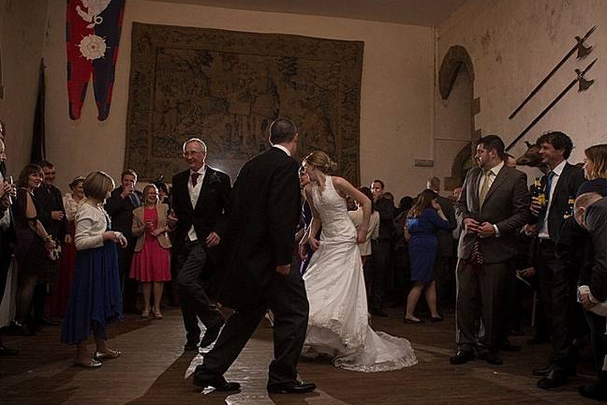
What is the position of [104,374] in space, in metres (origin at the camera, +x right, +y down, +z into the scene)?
(-1.23, 1.06, 3.79)

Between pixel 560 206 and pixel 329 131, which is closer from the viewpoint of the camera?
pixel 560 206

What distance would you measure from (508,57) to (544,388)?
20.3 ft

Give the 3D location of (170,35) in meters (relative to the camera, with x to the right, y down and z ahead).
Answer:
(-2.25, -2.83, 10.07)

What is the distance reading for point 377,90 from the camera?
35.7ft

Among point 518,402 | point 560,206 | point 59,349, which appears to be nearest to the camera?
point 518,402

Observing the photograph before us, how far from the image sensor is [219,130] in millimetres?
10089

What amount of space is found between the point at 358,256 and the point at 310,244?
0.38 metres

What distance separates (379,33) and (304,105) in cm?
206

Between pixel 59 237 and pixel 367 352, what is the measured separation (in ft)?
10.9

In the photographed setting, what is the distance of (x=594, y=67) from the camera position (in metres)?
6.62

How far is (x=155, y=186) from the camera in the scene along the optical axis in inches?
299

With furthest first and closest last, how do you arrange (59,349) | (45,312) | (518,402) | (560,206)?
(45,312) → (59,349) → (560,206) → (518,402)

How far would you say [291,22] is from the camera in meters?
10.6

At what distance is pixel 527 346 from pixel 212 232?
2777 mm

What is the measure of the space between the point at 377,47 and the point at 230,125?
3130 millimetres

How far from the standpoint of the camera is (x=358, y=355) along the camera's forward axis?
410 centimetres

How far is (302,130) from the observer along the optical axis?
10.3 metres

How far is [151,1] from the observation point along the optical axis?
10113mm

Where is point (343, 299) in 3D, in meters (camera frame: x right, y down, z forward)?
(0.27, 0.66, 4.10)

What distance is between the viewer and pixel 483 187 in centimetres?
426

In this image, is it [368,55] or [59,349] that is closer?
[59,349]

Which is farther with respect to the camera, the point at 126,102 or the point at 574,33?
the point at 126,102
